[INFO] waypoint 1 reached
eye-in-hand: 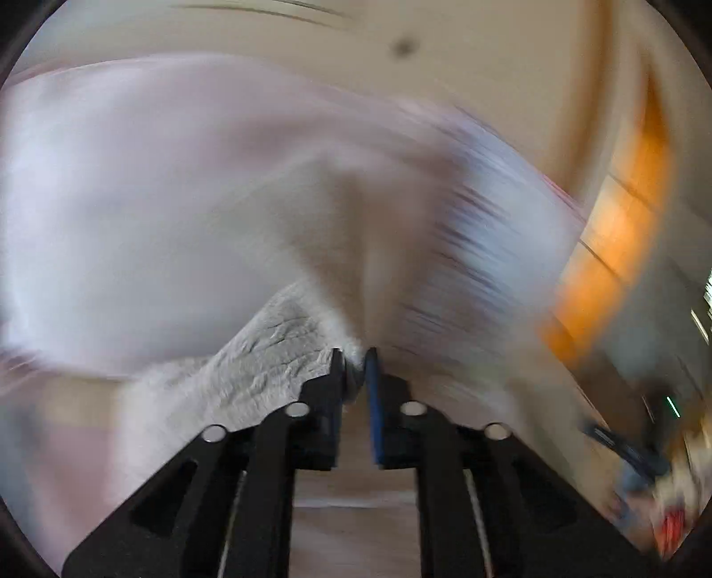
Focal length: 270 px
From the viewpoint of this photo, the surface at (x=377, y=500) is 21.4cm away.
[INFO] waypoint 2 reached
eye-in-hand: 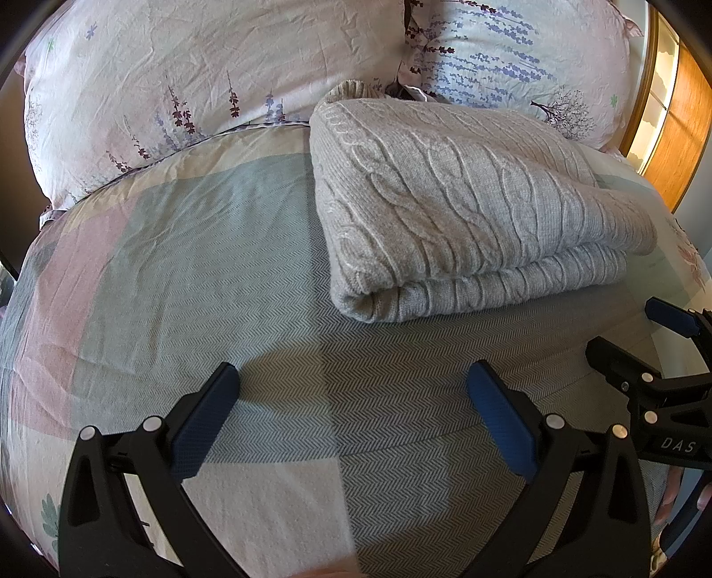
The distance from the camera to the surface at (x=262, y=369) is 15.9cm.
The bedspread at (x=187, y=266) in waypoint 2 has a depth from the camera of 20.8cm.
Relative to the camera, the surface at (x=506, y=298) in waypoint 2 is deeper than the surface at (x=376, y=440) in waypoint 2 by 3.2cm.
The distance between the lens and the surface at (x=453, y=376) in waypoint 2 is 15.6cm.
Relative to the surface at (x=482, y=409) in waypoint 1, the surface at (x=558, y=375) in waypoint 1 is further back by 10.2cm.
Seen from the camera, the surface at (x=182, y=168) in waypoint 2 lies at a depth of 30.1cm.
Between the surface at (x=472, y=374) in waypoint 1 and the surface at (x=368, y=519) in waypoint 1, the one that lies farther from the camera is the surface at (x=472, y=374) in waypoint 1.
